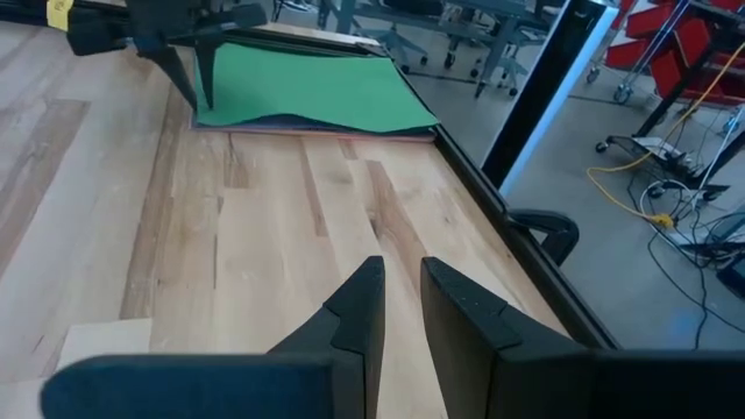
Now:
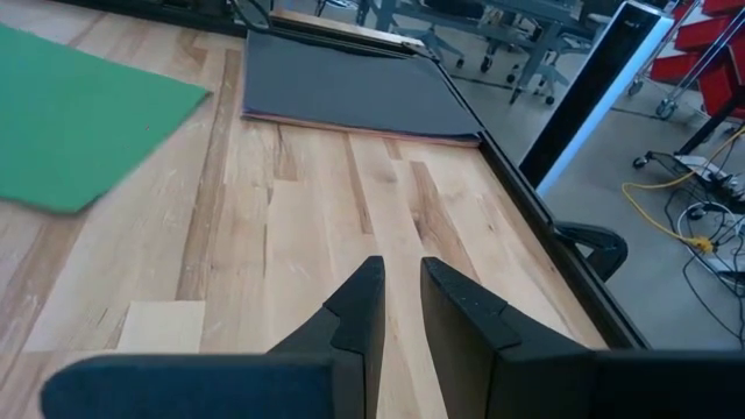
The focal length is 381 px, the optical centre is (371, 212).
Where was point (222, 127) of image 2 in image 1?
[170, 139]
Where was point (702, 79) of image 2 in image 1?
[653, 64]
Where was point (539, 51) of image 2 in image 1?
[499, 45]
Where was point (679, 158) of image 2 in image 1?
[637, 140]
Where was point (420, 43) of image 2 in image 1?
[375, 43]
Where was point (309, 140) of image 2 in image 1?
[261, 146]
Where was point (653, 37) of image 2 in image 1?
[601, 27]
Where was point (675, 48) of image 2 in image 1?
[626, 35]
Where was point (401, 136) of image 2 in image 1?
[356, 136]
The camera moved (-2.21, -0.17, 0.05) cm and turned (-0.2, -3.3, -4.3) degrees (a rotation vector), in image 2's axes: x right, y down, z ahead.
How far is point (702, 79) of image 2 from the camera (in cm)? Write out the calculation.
In image 1: (653, 64)
Lens distortion: small
Corrected for the turn = (653, 64) rotated by (0.2, 3.3, 4.3) degrees = (700, 79)
Parallax in x = 700 - 702 = -2 px, too small to triangulate
Depth by eye ≈ 332.8 cm
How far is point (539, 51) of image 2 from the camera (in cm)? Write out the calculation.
In image 1: (499, 45)
Lens distortion: small
Corrected for the turn = (499, 45) rotated by (0.2, 3.3, 4.3) degrees = (537, 51)
Parallax in x = 537 - 539 = -2 px, too small to triangulate
Depth by eye ≈ 285.2 cm
